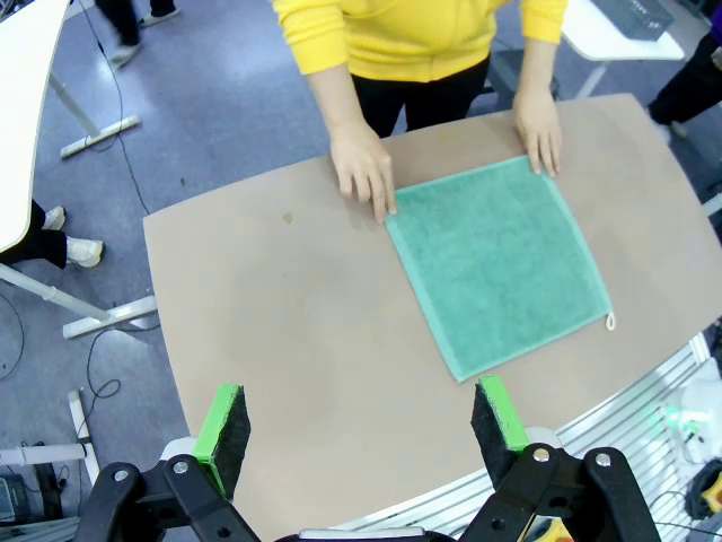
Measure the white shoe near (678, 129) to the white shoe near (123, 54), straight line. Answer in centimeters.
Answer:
Approx. 339.0 centimeters.
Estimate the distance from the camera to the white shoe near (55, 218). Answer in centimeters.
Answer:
Approx. 155.1 centimeters.
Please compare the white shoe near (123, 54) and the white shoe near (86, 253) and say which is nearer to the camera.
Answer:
The white shoe near (86, 253).
